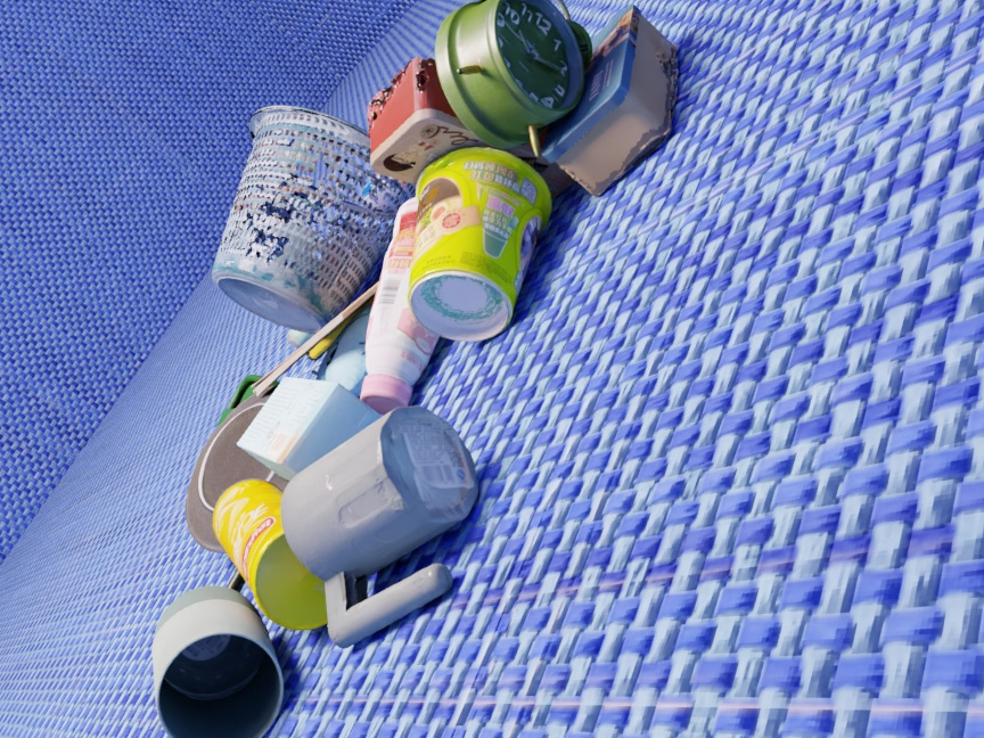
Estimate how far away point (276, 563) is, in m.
0.754
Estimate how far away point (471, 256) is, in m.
0.757
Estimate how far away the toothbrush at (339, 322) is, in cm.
131.6
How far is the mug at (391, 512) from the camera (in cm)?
65.0
